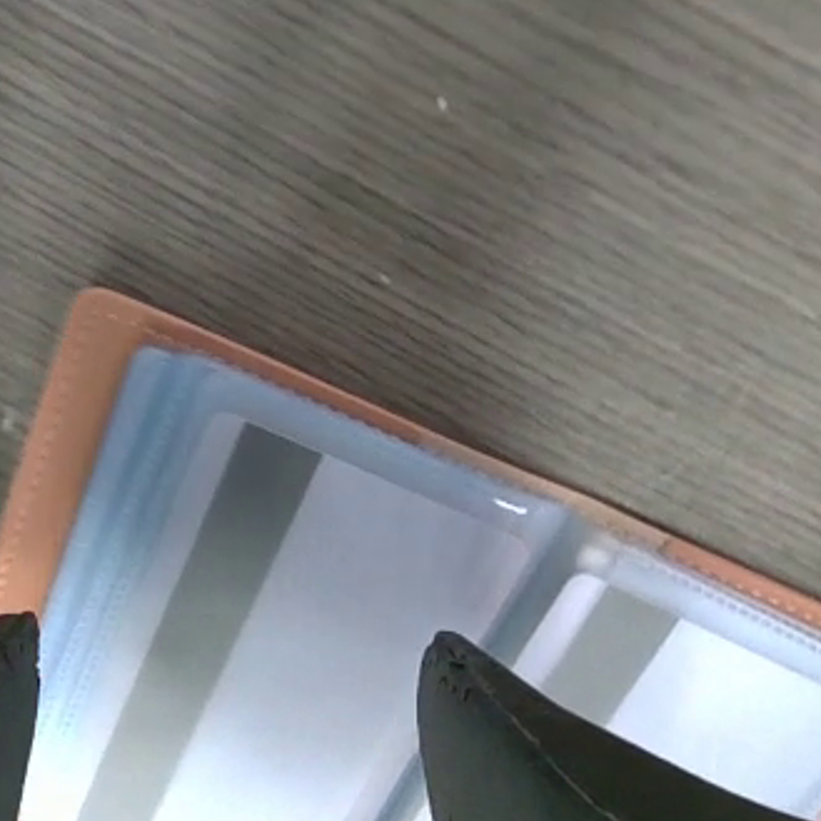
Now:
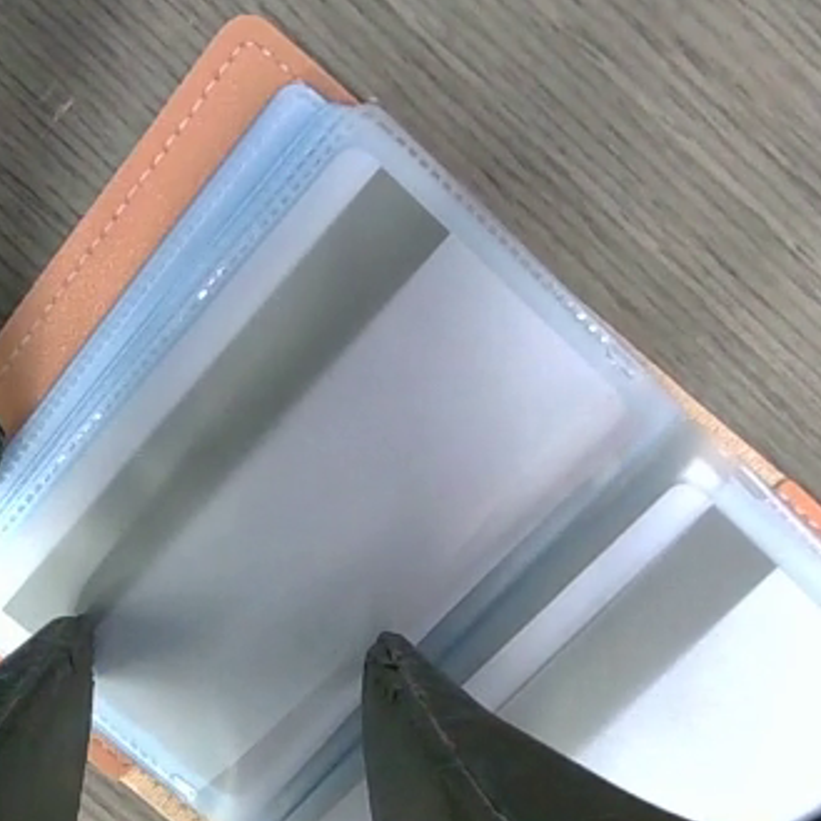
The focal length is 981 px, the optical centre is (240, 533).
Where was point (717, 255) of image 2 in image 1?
[739, 339]
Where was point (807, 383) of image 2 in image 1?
out of view
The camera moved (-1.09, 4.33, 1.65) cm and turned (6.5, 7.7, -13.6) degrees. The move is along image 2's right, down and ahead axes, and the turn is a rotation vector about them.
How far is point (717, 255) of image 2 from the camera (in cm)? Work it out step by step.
Match in image 1: (739, 339)
Lens distortion: small
Without the rotation = (739, 339) rotated by (-6.5, -7.7, 13.6) degrees = (596, 559)
Disparity in y = 559 - 255 = 304 px
Pixels from centre = 559 - 533 = 26 px
Depth = (focal length * move down - pixels from centre * move ahead) / disparity = (981 * 4.33 - 26 * 1.65) / 304 = (4247.73 - 42.9) / 304 = 4204.83 / 304 = 13.8 cm
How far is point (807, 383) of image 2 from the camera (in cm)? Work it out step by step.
Match in image 1: out of view, so can't triangulate
Estimated depth ≈ 14.0 cm
